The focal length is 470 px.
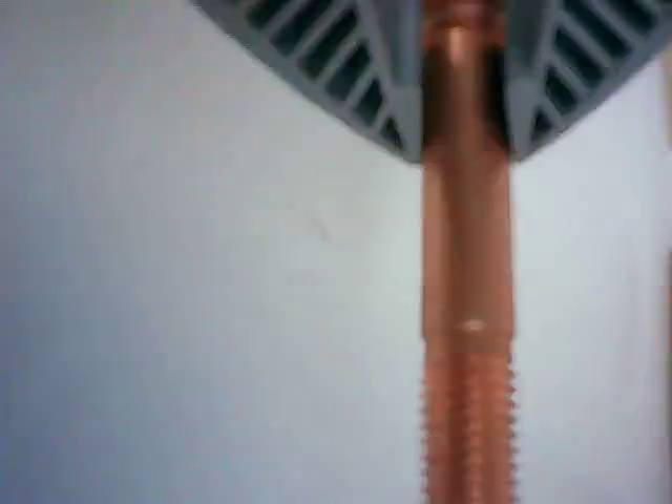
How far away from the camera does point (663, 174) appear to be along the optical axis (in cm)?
12.5

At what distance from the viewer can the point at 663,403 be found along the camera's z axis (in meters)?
0.136

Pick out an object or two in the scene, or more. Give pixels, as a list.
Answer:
- copper bolt (467, 316)
